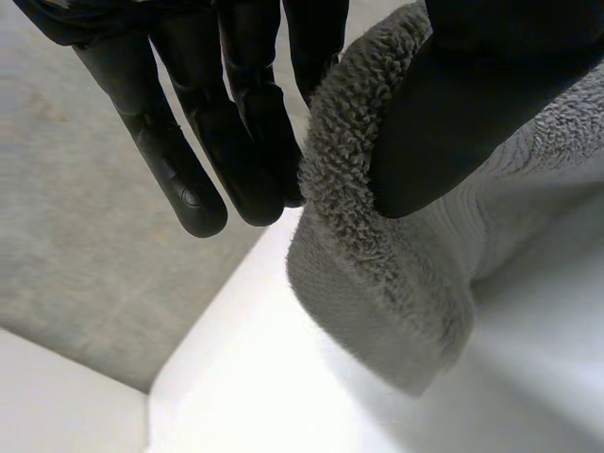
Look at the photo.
### How far back from the lens is the spot at (213,387)?
(A) 61.1 inches
(B) 19.7 inches
(C) 28.8 inches
(D) 41.9 inches
B

### What's the distance from my viewpoint to the spot at (231,393)?
(A) 122.9 inches
(B) 34.1 inches
(C) 64.7 inches
(D) 18.0 inches
D

### Which sits closer to the camera, the spot at (94,180) or the spot at (30,416), in this frame?
(A) the spot at (94,180)
(B) the spot at (30,416)
B

### For this image, determine the depth of the spot at (149,261).
(A) 25.9 inches
(B) 37.1 inches
A

### How far from the spot at (231,393) is the spot at (291,313)?
(A) 4.8 inches
(B) 2.3 inches
(C) 1.1 inches
A

### Find the real distance, not the image one, between the spot at (213,387) and the spot at (30,416).
(A) 4.3 inches
(B) 9.3 inches
B

